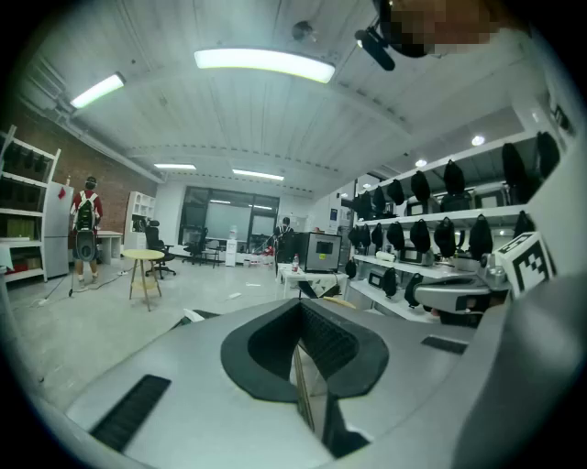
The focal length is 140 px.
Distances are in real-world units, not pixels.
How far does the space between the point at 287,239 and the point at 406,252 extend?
63.00 inches

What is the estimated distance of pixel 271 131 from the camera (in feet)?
6.638

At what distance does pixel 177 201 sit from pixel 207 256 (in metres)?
2.156

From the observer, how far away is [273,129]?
196.8 centimetres

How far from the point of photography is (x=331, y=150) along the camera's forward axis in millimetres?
2380

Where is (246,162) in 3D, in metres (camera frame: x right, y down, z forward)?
(-1.255, -1.777, 3.135)

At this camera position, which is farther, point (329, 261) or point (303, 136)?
point (303, 136)

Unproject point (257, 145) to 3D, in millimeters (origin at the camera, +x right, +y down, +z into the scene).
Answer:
(-776, -1753, 2421)

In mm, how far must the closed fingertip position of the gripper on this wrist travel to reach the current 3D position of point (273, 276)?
3705

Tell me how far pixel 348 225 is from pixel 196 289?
5202 mm

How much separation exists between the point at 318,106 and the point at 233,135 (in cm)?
160.5

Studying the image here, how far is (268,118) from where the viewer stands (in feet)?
5.666

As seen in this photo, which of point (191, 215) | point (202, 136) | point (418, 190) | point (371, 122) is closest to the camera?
point (418, 190)

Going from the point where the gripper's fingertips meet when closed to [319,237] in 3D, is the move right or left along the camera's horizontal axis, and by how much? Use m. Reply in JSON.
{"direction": "right", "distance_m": 0.257}

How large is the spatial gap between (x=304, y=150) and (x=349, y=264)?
2.262 metres

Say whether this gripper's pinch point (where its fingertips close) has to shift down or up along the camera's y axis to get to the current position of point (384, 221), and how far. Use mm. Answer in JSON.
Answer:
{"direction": "up", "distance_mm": 177}

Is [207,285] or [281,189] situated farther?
[281,189]

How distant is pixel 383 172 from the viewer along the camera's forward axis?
5.557 m

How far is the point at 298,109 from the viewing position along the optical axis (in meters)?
1.520

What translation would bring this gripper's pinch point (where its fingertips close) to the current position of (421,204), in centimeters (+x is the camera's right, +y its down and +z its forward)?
(110.7, -31.0, 86.8)

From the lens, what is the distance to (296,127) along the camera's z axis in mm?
1893

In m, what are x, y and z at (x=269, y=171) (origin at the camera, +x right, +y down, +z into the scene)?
(-0.752, -1.705, 3.595)

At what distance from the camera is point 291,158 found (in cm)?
285.7

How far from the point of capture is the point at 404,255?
1153 millimetres

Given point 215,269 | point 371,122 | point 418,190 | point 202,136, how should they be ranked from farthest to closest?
point 215,269
point 202,136
point 371,122
point 418,190

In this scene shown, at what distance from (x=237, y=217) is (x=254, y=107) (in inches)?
141.04

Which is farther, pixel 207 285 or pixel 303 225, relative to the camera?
pixel 303 225
